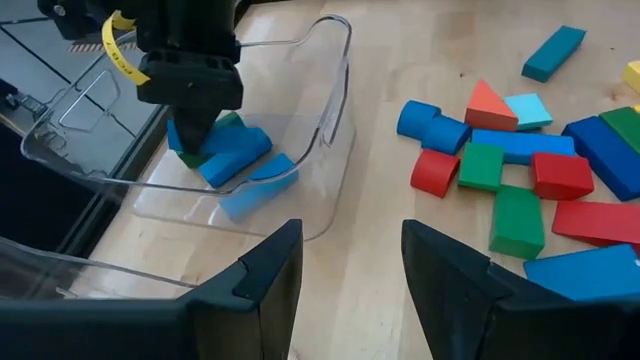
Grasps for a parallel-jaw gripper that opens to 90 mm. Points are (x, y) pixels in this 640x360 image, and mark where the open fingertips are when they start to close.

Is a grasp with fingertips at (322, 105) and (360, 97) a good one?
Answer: Yes

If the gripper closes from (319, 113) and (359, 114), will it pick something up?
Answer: Yes

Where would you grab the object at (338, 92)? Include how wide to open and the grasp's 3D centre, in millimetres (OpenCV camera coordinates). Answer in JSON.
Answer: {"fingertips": [[323, 106], [359, 96]], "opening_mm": 40, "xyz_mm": [20, -87, 344]}

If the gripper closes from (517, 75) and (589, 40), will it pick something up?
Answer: Yes

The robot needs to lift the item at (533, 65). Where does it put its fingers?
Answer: [[529, 50], [577, 64]]

